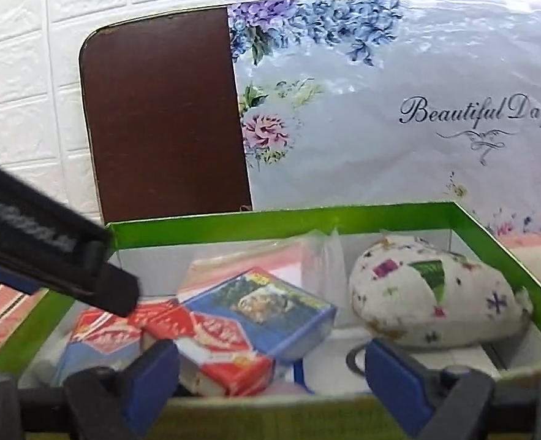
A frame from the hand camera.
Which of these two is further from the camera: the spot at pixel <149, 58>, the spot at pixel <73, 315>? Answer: The spot at pixel <149, 58>
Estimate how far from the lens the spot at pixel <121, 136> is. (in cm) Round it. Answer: Roughly 46 cm
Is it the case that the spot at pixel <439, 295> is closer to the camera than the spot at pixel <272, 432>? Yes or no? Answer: No
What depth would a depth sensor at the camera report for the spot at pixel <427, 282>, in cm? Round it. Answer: Roughly 21 cm
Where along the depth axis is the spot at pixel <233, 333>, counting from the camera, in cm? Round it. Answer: Roughly 21 cm
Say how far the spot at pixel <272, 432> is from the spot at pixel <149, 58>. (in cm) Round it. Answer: Roughly 39 cm
